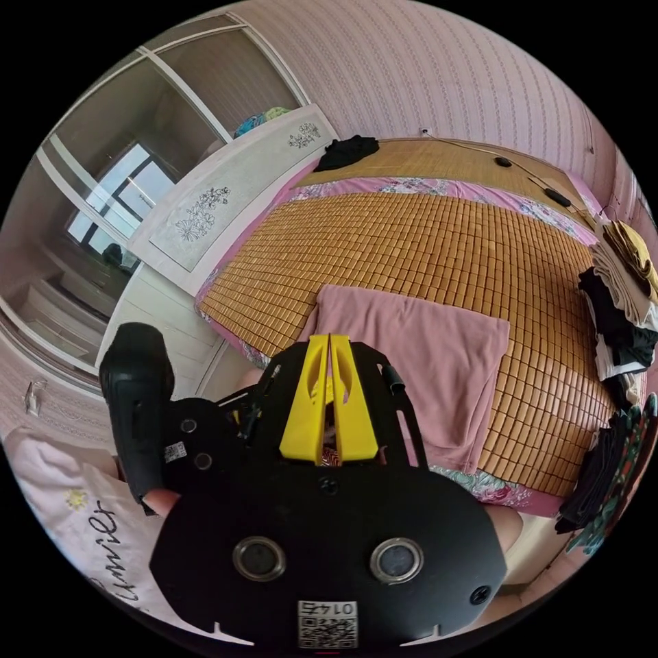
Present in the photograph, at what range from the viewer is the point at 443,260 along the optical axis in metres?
0.42

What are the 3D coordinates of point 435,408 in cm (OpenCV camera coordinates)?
(17.9, 12.2, 28.6)

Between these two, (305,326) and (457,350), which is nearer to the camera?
(457,350)

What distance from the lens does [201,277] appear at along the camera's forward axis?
0.90 m

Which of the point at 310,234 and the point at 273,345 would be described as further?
the point at 310,234

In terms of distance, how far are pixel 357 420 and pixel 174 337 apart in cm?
136.6

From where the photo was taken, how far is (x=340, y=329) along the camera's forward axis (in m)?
0.41

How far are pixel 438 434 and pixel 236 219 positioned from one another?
50.61 inches

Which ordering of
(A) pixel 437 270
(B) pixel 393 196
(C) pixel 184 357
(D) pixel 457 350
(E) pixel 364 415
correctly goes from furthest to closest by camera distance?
1. (C) pixel 184 357
2. (B) pixel 393 196
3. (A) pixel 437 270
4. (D) pixel 457 350
5. (E) pixel 364 415

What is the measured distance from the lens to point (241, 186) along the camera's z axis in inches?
33.26

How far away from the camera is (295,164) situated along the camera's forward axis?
100.8 centimetres

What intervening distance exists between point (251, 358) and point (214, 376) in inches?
37.58

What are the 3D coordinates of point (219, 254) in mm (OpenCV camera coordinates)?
(-630, -466, 927)

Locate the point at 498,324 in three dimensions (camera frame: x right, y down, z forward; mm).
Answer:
(316, -23, 278)

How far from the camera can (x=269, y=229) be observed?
0.84 m

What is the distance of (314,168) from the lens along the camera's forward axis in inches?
41.54

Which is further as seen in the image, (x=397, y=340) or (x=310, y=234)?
(x=310, y=234)

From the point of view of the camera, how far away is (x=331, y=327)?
0.42 m

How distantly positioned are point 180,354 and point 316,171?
5.063ft

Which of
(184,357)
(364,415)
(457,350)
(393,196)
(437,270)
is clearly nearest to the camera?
(364,415)

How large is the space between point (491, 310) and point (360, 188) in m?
0.75

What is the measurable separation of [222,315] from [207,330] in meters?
0.64

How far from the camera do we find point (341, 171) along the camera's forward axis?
34.83 inches
